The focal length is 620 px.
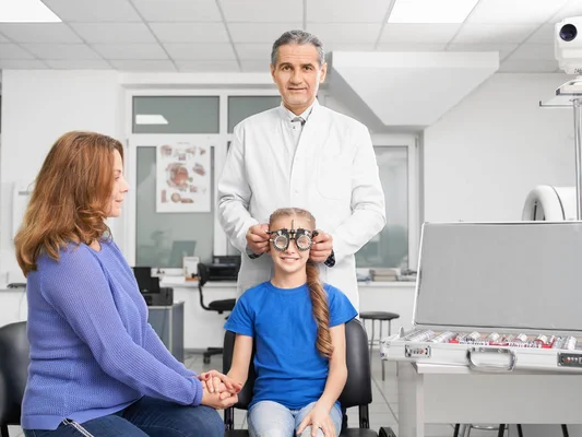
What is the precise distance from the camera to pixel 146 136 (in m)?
6.46

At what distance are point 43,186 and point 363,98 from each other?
4696mm

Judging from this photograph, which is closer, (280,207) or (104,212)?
(104,212)

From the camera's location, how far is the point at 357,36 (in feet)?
16.9

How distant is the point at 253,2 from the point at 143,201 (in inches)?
110

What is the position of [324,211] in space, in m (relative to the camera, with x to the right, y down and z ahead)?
(0.10, -0.02, 1.86)

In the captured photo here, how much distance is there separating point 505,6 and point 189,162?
11.2ft

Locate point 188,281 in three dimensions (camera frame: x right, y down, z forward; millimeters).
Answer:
(-1014, 620, 6118)

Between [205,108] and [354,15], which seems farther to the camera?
[205,108]

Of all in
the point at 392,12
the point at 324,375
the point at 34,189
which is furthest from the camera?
the point at 392,12

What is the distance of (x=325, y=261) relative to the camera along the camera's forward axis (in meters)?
1.79

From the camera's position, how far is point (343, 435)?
5.25ft

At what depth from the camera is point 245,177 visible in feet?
6.44

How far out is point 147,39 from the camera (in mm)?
5258

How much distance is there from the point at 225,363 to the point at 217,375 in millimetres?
217

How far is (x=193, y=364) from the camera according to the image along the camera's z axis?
556 centimetres

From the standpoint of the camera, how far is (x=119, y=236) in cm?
625

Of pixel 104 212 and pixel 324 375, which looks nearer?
pixel 104 212

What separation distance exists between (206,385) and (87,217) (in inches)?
19.1

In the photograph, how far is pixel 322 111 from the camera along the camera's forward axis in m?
1.94

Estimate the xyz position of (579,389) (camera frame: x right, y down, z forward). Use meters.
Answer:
(0.77, 0.46, 1.63)

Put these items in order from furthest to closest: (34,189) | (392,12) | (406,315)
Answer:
(406,315) > (392,12) > (34,189)

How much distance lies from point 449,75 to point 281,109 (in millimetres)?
4020
